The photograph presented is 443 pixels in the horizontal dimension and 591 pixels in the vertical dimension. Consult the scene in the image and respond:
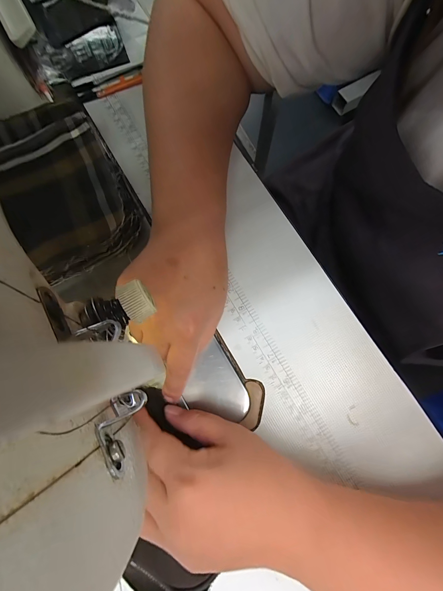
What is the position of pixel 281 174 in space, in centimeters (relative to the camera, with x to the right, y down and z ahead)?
(10.3, -20.7, 45.7)

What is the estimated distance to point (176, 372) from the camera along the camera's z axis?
207 mm

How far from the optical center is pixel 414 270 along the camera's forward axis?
23.7cm

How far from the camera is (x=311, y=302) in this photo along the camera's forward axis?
25.5 cm

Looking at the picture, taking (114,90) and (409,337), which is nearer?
(409,337)

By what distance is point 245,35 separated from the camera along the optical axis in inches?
8.77

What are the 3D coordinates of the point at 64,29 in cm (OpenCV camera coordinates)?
(-14.7, -25.0, 25.1)

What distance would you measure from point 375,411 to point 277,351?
9.9cm

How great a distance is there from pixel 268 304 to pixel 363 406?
12.1 cm

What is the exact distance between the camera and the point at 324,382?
0.787 ft

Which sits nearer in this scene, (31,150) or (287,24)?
(287,24)

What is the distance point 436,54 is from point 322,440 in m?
0.284

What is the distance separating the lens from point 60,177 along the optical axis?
0.222 meters

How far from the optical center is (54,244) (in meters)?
0.208

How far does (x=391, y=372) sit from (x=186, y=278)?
0.201 meters

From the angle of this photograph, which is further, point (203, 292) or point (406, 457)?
point (406, 457)

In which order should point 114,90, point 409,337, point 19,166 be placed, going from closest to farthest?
point 19,166 < point 409,337 < point 114,90

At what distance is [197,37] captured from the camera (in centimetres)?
21.5

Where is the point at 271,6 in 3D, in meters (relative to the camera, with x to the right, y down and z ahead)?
(0.037, -0.210, 0.195)

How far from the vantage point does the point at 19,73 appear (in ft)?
0.765

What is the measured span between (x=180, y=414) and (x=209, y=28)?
31.5 centimetres

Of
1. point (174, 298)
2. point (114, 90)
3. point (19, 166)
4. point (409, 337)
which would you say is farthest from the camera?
point (114, 90)

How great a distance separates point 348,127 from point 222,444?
49.3cm
